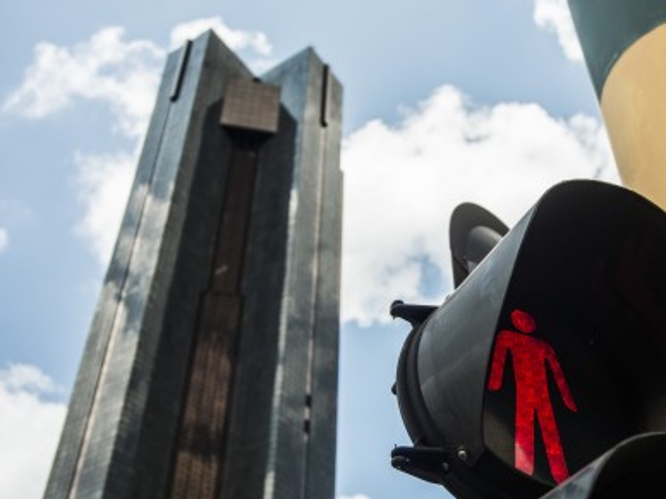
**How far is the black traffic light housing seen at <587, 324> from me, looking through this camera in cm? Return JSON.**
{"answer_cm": 116.9}

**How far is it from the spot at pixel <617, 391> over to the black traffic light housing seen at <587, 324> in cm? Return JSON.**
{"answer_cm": 8.1}

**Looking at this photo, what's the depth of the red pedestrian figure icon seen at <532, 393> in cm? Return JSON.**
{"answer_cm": 109.3}

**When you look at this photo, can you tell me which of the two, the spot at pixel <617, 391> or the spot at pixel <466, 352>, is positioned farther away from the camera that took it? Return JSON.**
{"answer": "spot at pixel <617, 391>"}

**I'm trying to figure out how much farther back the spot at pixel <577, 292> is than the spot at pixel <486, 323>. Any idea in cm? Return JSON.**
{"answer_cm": 17.1}

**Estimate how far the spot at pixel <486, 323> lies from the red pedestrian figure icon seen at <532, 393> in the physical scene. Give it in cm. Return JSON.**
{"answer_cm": 12.6}

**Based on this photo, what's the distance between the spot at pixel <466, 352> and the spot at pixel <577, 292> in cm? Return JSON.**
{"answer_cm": 20.5}

